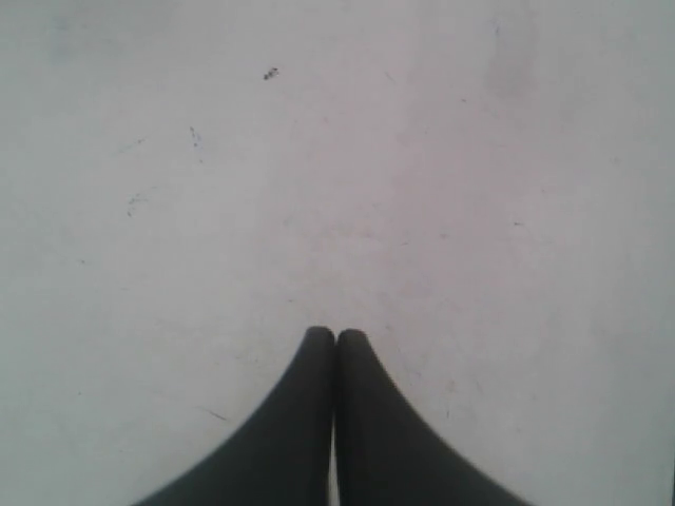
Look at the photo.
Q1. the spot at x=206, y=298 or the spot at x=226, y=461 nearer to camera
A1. the spot at x=226, y=461

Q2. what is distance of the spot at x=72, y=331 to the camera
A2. about 20.2 cm

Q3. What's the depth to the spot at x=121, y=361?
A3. about 20.8 cm

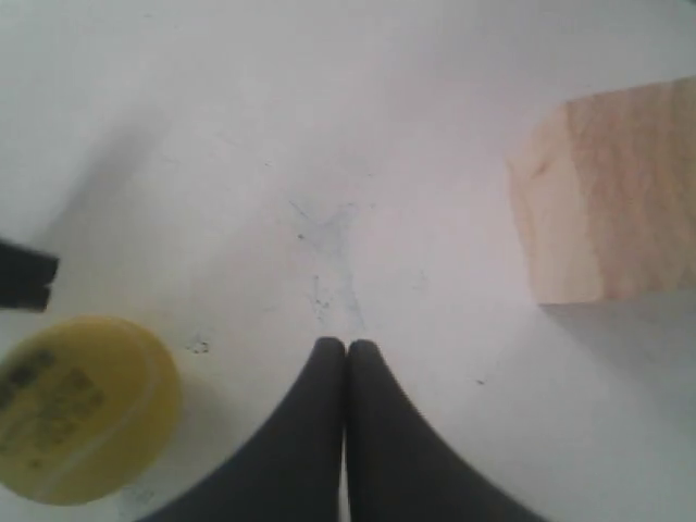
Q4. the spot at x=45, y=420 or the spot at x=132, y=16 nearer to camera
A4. the spot at x=45, y=420

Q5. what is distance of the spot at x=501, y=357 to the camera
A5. about 20.7 cm

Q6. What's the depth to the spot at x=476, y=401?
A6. about 20.5 cm

